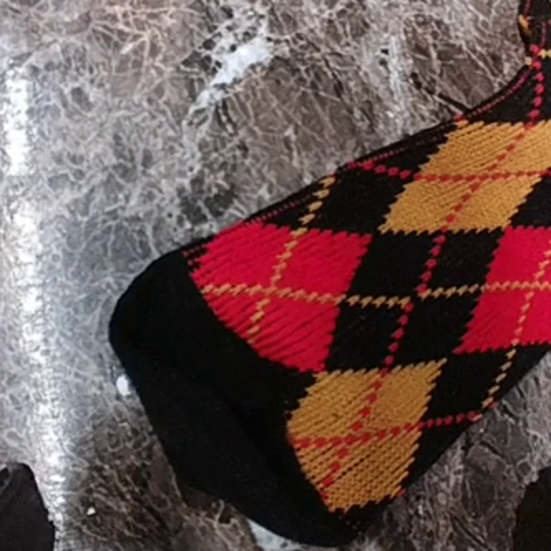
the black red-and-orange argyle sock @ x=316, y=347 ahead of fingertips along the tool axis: 0.053 m.
